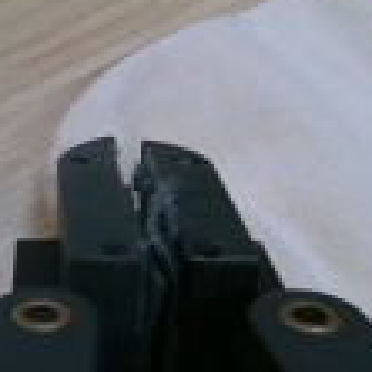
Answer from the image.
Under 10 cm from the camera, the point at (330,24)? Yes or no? No.
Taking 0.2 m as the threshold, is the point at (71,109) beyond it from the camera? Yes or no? No.
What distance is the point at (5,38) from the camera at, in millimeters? 135 mm.
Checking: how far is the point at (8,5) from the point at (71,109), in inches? 1.1 in.
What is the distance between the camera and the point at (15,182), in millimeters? 120 mm.
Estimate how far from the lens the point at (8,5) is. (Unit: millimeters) 139 mm.
